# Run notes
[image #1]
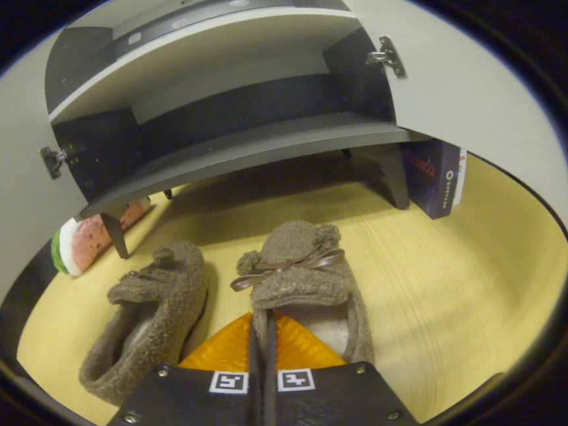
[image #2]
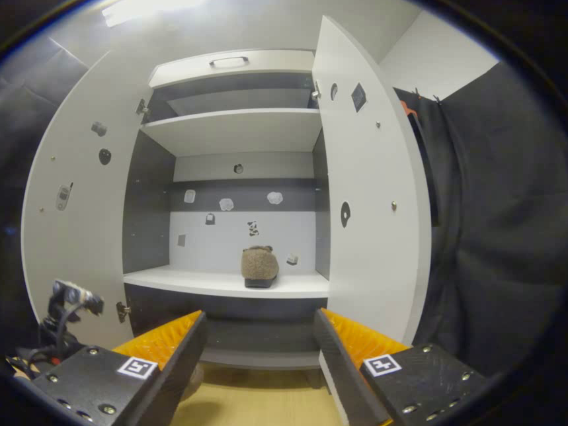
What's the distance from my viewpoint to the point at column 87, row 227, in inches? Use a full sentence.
By my estimate, the point at column 87, row 227 is 10.6 inches from the camera.
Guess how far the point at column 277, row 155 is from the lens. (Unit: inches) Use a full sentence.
The distance from the camera to the point at column 277, row 155 is 28.2 inches.
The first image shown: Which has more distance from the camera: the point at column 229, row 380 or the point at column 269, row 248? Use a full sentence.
Between the point at column 269, row 248 and the point at column 229, row 380, the object deeper in the scene is the point at column 269, row 248.
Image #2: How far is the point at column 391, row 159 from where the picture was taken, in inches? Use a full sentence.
Looking through the camera, the point at column 391, row 159 is about 7.1 inches away.
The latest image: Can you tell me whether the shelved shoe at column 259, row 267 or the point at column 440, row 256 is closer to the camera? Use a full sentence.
Comparing how far the shelved shoe at column 259, row 267 and the point at column 440, row 256 are from the camera, the nearer is the shelved shoe at column 259, row 267.
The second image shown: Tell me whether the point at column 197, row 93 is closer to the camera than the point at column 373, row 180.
Nope
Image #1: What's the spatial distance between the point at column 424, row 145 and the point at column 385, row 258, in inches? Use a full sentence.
Between the point at column 424, row 145 and the point at column 385, row 258, the distance is 6.5 inches.
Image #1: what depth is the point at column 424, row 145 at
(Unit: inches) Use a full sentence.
From where the picture was taken, the point at column 424, row 145 is about 8.2 inches away.
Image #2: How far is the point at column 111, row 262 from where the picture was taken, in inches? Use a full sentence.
By my estimate, the point at column 111, row 262 is 13.2 inches from the camera.
